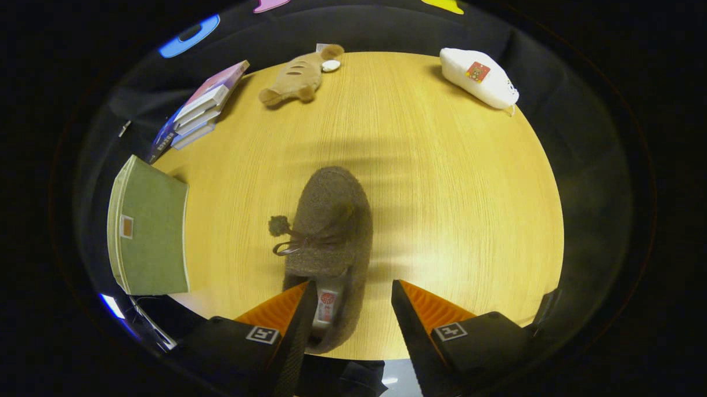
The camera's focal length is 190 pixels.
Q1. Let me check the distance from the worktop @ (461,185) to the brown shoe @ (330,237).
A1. 7.8 in

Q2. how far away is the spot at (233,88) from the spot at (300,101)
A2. 9.4 in

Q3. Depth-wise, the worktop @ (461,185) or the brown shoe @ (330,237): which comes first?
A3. the brown shoe

